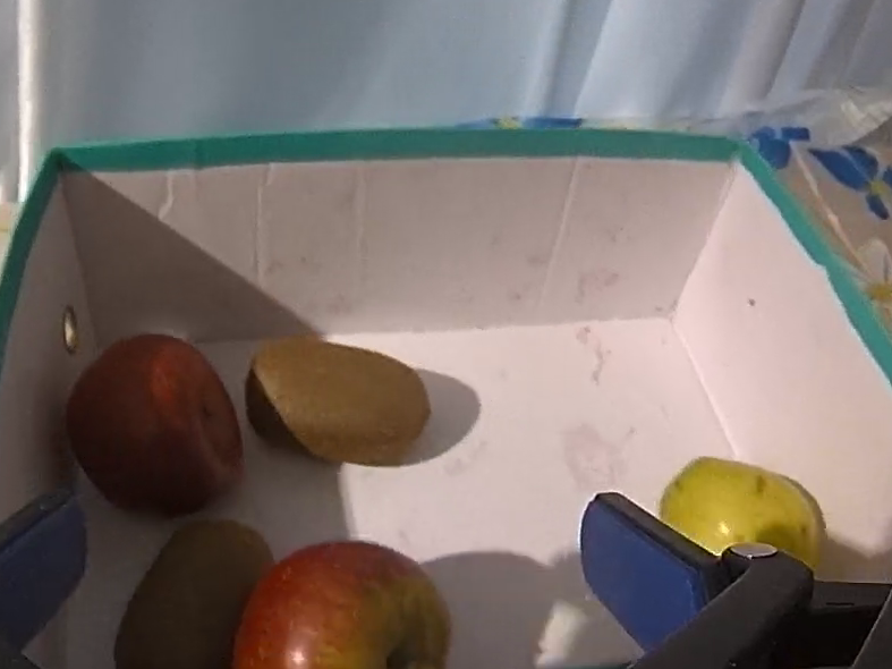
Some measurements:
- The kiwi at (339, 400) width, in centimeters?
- Around 4.5 centimeters
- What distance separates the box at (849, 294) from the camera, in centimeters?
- Around 26.1 centimeters
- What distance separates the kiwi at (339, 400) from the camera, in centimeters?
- Around 31.3 centimeters
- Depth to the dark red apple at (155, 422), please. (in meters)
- Around 0.274 meters
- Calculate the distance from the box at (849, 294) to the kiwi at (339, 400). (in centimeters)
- Around 19.3 centimeters
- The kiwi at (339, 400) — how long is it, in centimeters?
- Around 7.1 centimeters
